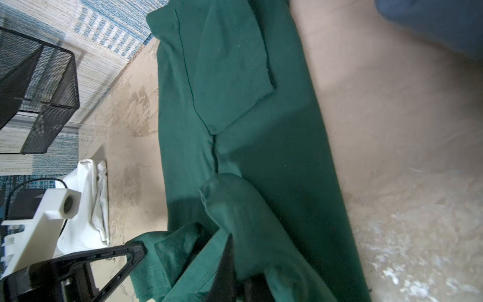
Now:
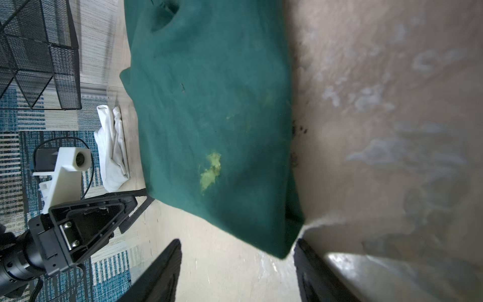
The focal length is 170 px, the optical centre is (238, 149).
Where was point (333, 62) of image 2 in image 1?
[392, 254]
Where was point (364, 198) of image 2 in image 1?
out of view
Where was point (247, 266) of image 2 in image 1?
out of view
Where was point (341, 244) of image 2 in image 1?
out of view
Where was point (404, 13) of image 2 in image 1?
[437, 250]
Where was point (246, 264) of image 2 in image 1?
out of view
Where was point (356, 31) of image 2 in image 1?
[407, 244]
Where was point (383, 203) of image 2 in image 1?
out of view
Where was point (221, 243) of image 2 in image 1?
out of view
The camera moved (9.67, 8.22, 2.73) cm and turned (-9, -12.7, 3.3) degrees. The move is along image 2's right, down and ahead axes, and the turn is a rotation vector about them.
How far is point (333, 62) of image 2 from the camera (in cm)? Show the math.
Same point in image 1: (392, 254)
Lens distortion: small, but non-square pixels can throw off triangulation
Depth by eye: about 7.6 cm
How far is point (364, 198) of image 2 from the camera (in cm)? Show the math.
Same point in image 1: out of view, so can't triangulate
Depth by eye: about 7.2 cm
